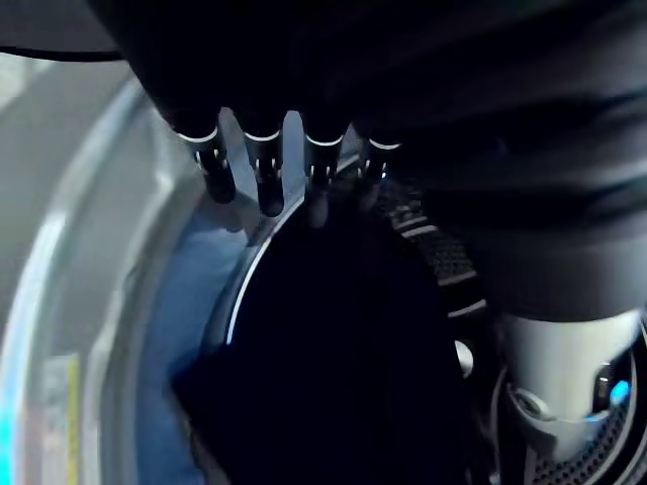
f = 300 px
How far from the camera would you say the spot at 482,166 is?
6.5 cm
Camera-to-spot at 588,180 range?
5.9 cm
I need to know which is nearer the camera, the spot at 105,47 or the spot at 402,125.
the spot at 402,125
